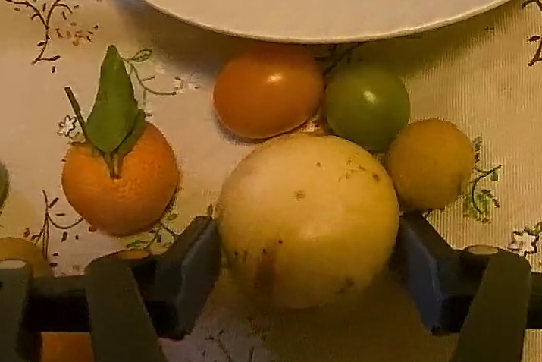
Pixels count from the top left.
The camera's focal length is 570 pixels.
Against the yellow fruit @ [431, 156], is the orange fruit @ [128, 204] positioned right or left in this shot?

left

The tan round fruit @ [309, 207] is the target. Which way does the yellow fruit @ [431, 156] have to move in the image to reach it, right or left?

left

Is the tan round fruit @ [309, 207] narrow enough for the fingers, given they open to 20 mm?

no

